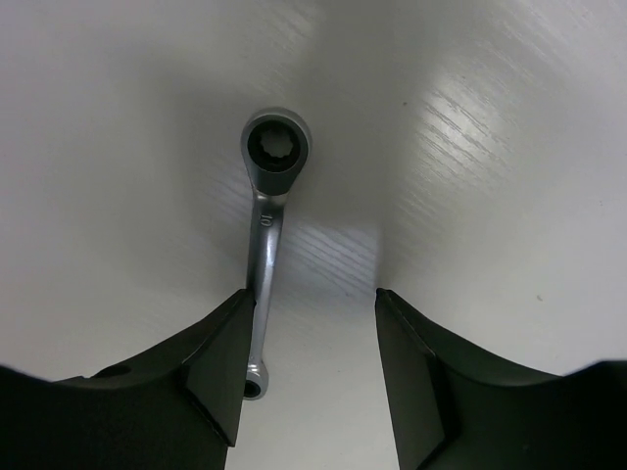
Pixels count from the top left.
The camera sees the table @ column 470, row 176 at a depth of 12.6 centimeters.
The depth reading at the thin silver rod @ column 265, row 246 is 13.8 centimeters.
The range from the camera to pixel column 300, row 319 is 16.2 centimeters.
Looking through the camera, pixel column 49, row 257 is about 15.2 centimeters away.
